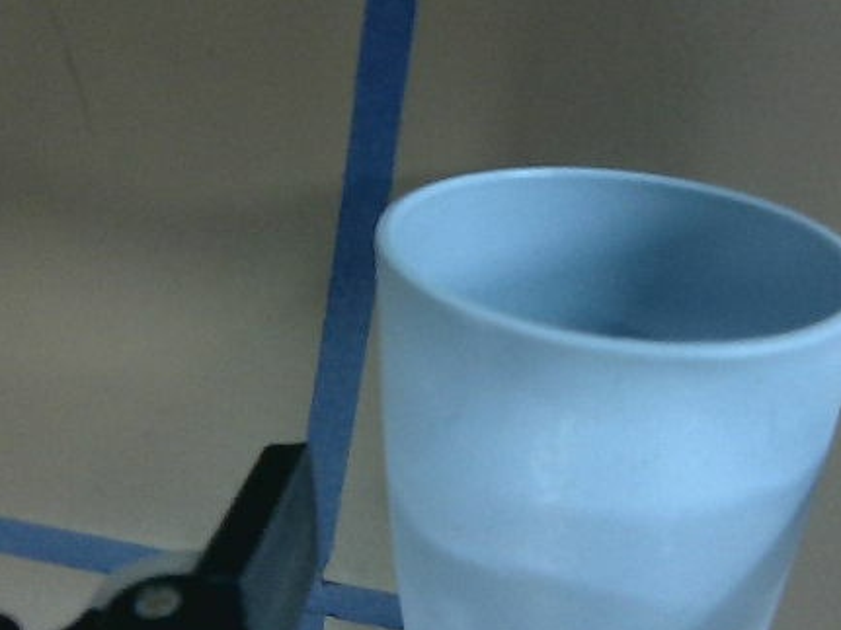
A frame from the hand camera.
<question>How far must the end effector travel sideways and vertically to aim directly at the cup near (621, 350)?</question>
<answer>right: 0.4 cm; up: 3.1 cm</answer>
